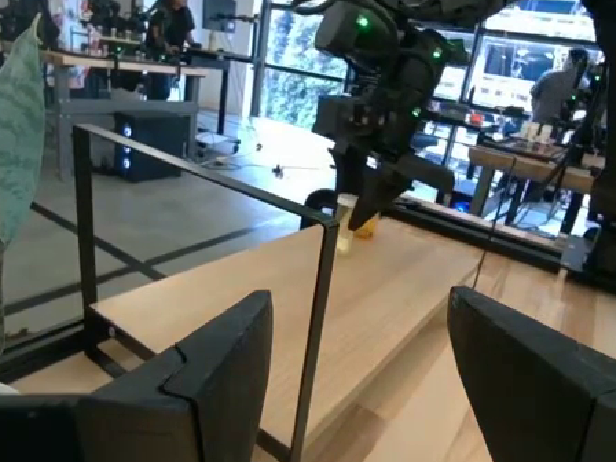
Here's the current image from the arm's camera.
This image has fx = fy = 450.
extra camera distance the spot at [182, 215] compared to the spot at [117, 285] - 0.87 metres
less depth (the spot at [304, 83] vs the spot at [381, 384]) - the spot at [381, 384]
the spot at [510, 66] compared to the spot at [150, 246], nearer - the spot at [150, 246]
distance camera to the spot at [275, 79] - 4.47 metres
